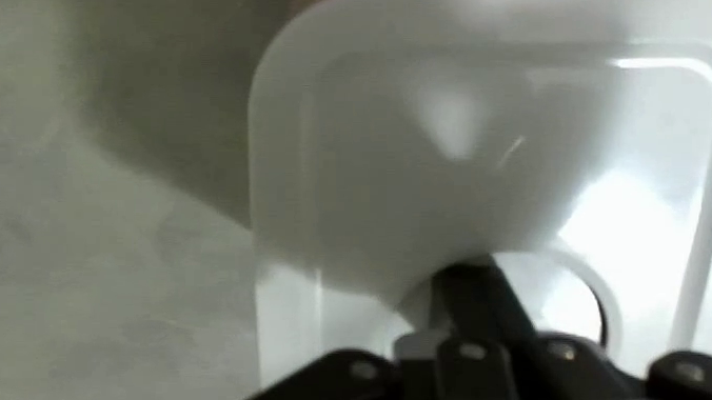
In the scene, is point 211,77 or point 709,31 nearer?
point 709,31

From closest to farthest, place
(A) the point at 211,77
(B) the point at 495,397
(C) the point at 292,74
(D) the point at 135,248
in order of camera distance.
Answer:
(B) the point at 495,397, (C) the point at 292,74, (A) the point at 211,77, (D) the point at 135,248

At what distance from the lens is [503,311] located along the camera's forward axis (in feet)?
0.470

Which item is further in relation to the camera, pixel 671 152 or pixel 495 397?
pixel 671 152

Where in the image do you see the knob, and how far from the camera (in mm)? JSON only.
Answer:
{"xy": [557, 296], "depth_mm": 174}

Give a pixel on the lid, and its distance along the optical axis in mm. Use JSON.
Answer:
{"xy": [390, 133], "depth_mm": 156}

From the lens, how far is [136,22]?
302 mm

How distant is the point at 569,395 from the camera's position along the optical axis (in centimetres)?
11.4

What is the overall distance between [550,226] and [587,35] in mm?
41

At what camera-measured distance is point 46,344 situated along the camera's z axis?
36.5 cm

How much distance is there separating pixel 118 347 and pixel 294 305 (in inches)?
8.98

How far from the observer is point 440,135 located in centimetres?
15.7

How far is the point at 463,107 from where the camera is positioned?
0.508 ft

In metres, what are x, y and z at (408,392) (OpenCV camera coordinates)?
(0.008, 0.031, 0.122)

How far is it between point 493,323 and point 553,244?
0.038 metres

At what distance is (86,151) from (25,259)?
0.208ft

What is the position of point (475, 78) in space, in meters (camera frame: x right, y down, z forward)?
(0.023, -0.024, 0.153)

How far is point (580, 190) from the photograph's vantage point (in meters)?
0.164

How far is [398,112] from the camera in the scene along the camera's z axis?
15.4cm
